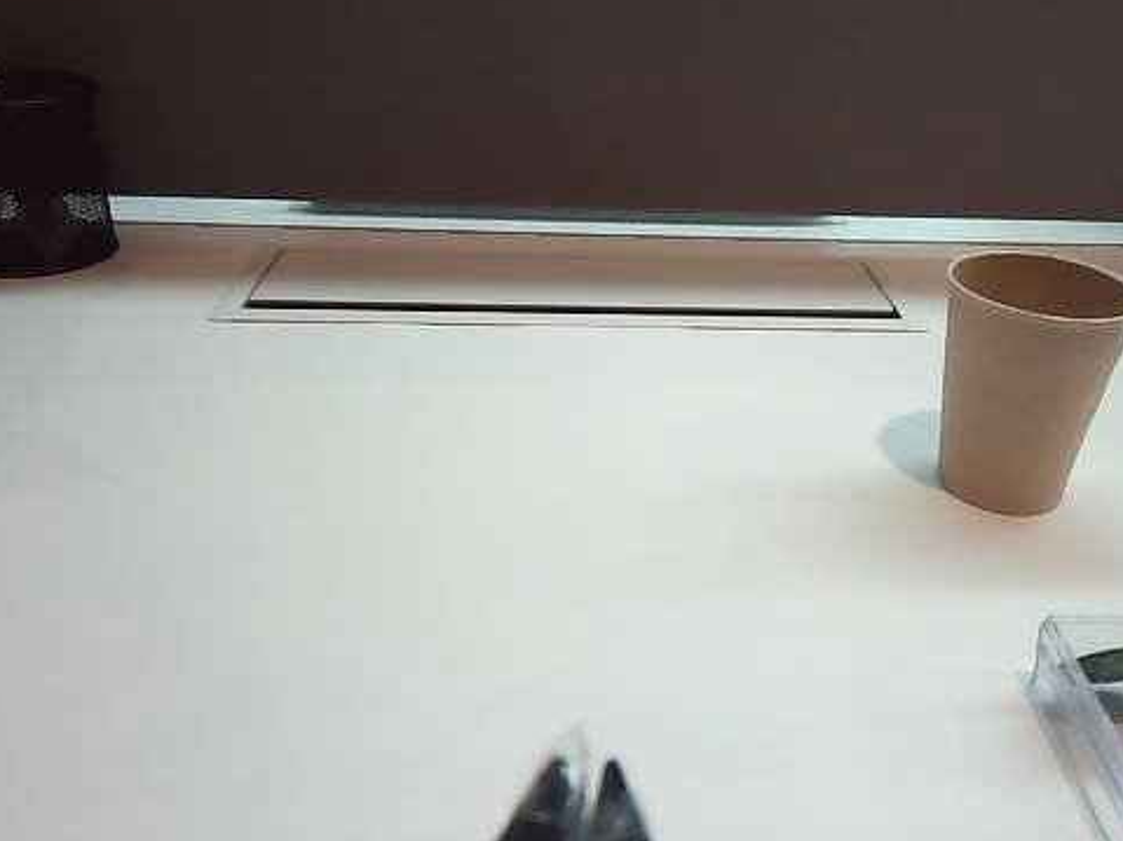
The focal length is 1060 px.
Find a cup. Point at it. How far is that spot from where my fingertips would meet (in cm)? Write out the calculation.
Where the fingertips would meet: pixel (579, 803), depth ≈ 9.5 cm
Cup: pixel (1042, 326), depth ≈ 38.3 cm
Ahead = object depth − fingertip depth = 38.3 − 9.5 = 28.8 cm
Right of the fingertips ≈ 13.8 cm
Down from the fingertips ≈ -5.6 cm
Straight-line distance = √(ahead² + right² + down²) = √(28.8² + 13.8² + (-5.6)²) = 32.4 cm
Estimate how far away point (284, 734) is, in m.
0.31
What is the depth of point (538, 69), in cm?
65.8
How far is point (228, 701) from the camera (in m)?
0.32
